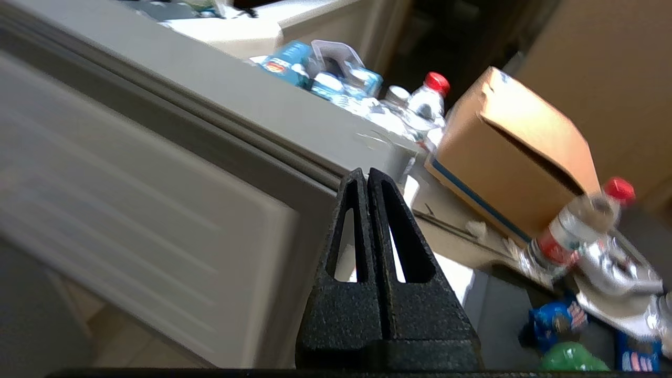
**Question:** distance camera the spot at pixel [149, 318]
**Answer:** 373 millimeters

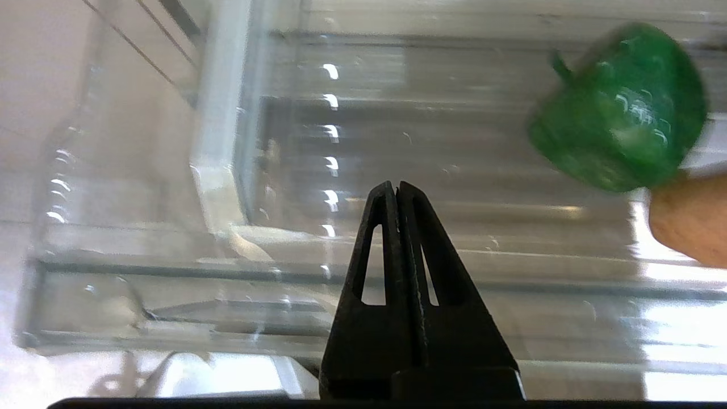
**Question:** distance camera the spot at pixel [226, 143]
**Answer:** 204 millimeters

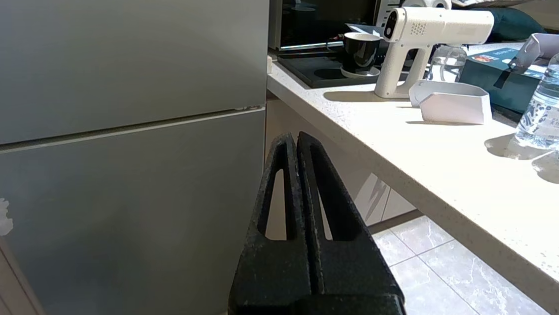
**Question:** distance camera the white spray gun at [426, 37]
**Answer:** 653 millimeters

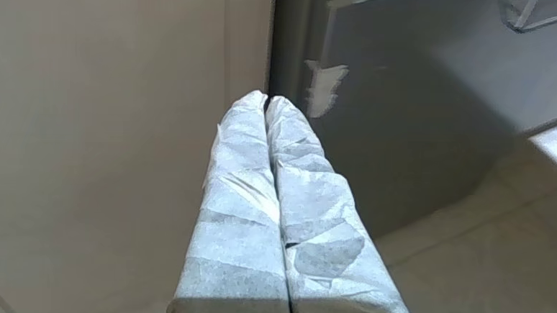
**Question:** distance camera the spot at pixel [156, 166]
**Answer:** 746 millimeters

